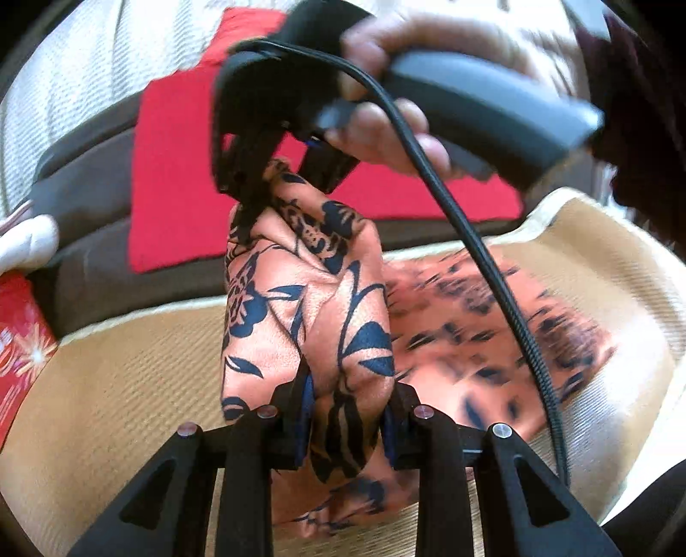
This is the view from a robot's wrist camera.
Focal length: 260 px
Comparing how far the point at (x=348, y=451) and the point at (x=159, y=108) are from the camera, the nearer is the point at (x=348, y=451).
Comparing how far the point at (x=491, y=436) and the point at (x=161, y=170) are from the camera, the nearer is the point at (x=491, y=436).
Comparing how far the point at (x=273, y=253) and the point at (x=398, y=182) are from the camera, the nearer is the point at (x=273, y=253).
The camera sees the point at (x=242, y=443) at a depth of 6.2 centimetres.
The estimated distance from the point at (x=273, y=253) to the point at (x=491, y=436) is 12.4 centimetres.
